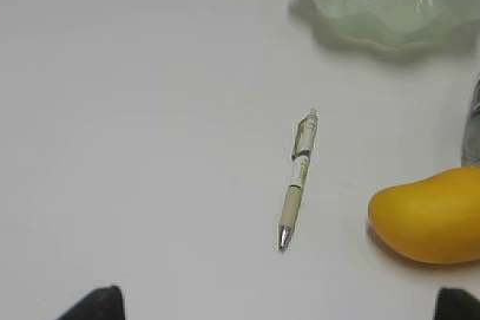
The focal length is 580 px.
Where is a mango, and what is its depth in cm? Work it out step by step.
Location: (466, 213)
Endpoints: (444, 172), (468, 260)
Apparent size = sqrt((468 - 444)^2 + (260 - 172)^2) = 91 px
True size: about 6.2 cm
Distance from the camera = focal length * true size / apparent size = 580 * 6.2 / 91 = 39.5 cm
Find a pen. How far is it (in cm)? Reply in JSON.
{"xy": [308, 124], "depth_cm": 49.1}
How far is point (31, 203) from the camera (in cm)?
42.8
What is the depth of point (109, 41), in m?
0.560
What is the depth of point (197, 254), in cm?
40.7
